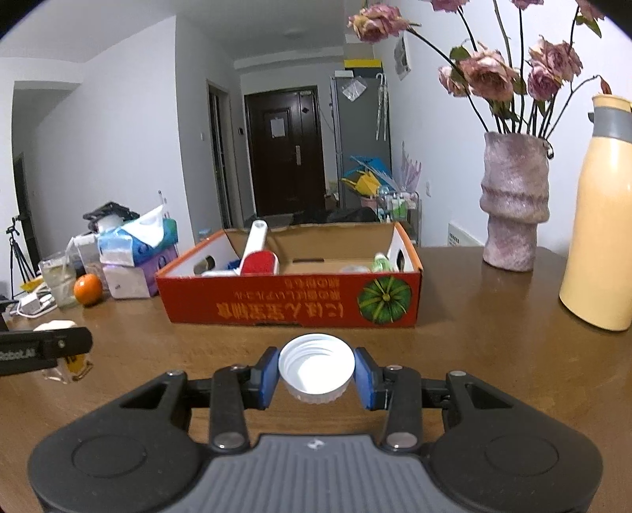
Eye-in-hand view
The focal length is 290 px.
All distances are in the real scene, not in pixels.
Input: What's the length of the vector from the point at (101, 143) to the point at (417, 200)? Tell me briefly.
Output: It comes to 3.09 m.
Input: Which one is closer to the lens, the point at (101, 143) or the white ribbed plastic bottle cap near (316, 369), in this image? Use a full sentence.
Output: The white ribbed plastic bottle cap near (316, 369) is closer to the camera.
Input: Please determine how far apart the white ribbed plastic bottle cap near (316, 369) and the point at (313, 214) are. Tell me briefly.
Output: It comes to 1.48 m.
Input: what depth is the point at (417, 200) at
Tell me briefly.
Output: 1.85 m from the camera.
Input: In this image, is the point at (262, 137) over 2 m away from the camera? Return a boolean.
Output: True
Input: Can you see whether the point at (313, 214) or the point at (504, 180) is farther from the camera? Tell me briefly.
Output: The point at (313, 214) is deeper.
